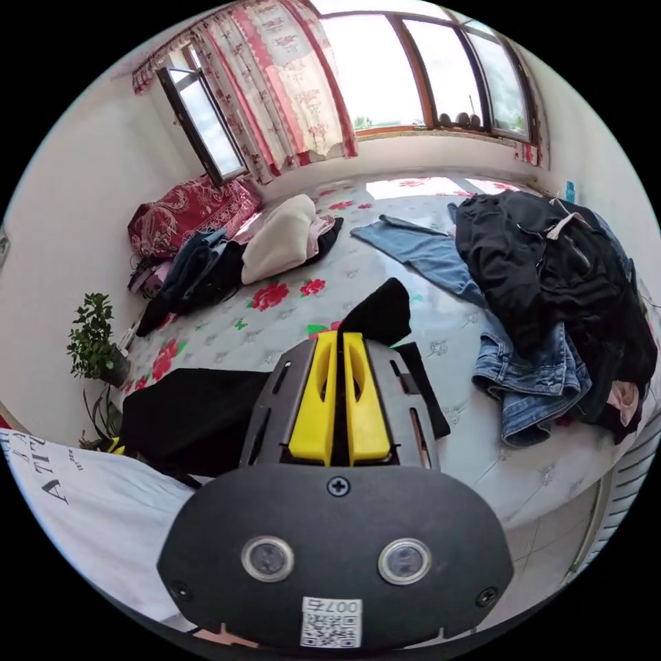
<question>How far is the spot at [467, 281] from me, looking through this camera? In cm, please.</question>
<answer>41.0 cm.</answer>
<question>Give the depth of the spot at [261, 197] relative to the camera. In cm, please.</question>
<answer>142.5 cm.</answer>
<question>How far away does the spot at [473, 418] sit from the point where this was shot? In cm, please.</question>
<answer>25.4 cm.</answer>
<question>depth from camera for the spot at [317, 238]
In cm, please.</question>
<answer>59.2 cm.</answer>
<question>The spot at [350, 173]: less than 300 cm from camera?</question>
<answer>Yes.</answer>
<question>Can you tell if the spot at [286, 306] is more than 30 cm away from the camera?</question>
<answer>Yes.</answer>
